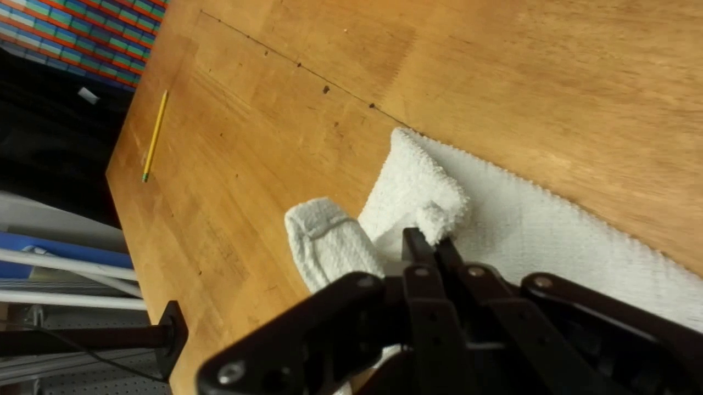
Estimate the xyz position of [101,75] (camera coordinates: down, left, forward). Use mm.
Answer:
(-361, 728, 1165)

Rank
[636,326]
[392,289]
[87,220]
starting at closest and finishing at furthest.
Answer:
[636,326], [392,289], [87,220]

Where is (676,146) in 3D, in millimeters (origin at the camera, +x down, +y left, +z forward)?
(-27, -165, 205)

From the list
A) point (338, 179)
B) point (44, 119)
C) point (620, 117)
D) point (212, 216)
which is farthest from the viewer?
point (44, 119)

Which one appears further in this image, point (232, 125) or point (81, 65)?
point (81, 65)

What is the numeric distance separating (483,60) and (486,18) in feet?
0.108

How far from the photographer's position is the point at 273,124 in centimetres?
48.4

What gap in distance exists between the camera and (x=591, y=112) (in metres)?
0.237

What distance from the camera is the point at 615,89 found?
0.229 metres

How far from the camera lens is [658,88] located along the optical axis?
0.215 m

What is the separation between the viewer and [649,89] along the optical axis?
0.218m

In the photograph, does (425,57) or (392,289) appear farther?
(425,57)

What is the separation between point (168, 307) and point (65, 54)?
3.030 ft

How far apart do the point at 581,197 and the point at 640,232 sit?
0.034 metres

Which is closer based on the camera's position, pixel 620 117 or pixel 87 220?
pixel 620 117

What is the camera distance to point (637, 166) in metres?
0.216

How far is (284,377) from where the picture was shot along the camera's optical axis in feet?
0.284

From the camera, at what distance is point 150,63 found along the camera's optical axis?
88.4cm

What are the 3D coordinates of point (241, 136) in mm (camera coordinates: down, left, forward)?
(-85, 148, 534)

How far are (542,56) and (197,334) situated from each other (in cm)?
49.1

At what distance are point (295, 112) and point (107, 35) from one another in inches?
39.27

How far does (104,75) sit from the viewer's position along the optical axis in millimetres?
1169

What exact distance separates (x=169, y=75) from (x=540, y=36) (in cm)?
71.6
